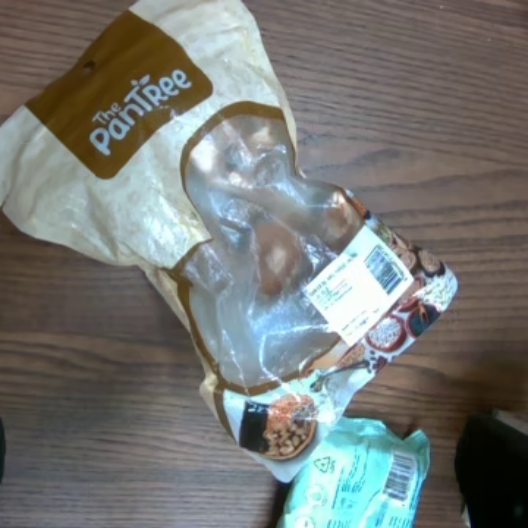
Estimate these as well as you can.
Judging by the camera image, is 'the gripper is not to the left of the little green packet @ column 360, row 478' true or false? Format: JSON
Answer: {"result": "false"}
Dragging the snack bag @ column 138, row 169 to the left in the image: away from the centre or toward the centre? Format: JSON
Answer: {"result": "away from the centre"}
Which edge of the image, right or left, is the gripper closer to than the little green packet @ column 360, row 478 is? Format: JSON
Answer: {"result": "left"}
